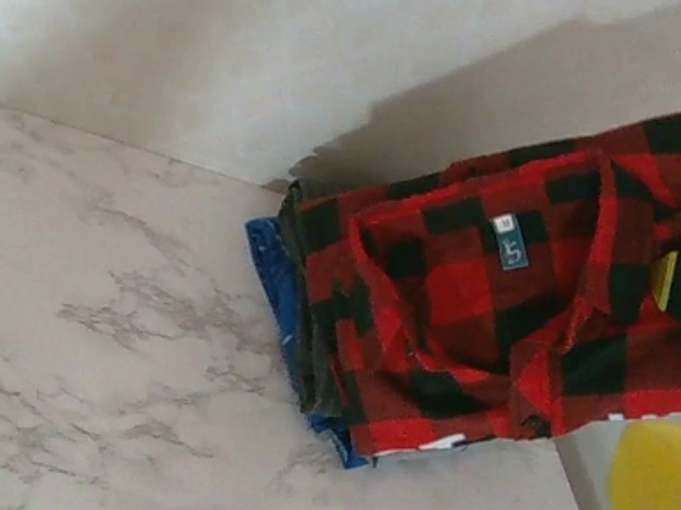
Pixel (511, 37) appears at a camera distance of 54.8 cm.
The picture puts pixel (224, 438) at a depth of 48.3 cm.
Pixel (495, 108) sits 62.3 cm from the camera.
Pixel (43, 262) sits 45.0 cm from the camera.
